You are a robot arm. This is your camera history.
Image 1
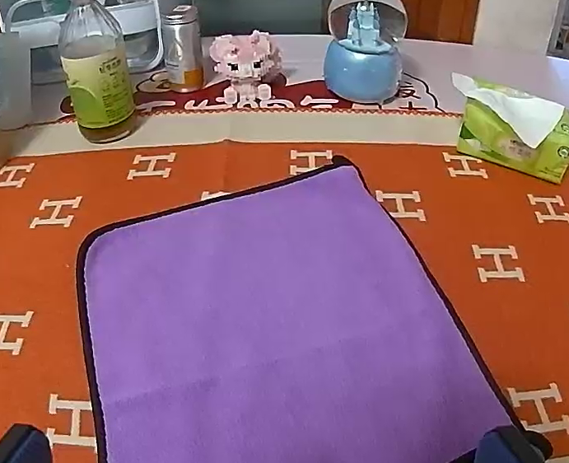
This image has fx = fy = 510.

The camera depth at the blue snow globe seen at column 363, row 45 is 23.7 inches.
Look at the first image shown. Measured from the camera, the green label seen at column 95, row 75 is 20.0 inches away.
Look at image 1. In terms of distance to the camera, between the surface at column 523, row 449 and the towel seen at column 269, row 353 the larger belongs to the towel seen at column 269, row 353.
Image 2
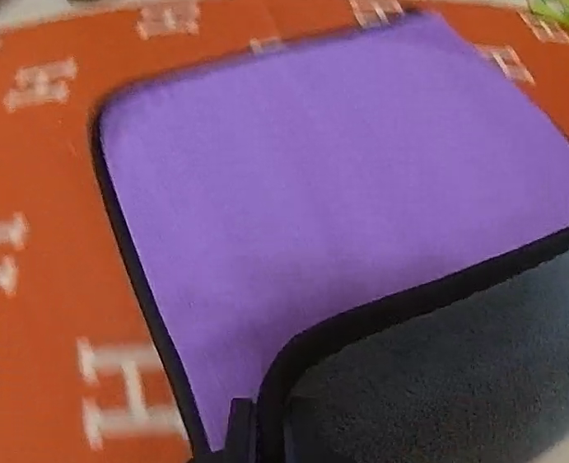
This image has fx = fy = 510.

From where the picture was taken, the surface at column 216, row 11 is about 15.2 inches away.
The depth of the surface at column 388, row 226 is 9.9 inches.
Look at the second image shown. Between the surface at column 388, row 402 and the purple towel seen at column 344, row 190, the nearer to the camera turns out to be the surface at column 388, row 402.
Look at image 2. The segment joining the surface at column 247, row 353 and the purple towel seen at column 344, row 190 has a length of 4.0 inches.
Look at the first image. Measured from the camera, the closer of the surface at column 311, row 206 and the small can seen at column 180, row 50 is the surface at column 311, row 206.
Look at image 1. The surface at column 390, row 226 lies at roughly 18.1 inches from the camera.
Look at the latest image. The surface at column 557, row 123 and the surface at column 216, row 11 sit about 10.9 inches from each other.
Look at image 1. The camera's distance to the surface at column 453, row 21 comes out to 31.6 inches.
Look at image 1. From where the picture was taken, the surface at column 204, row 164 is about 21.2 inches away.
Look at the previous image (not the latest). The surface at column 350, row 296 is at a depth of 16.0 inches.
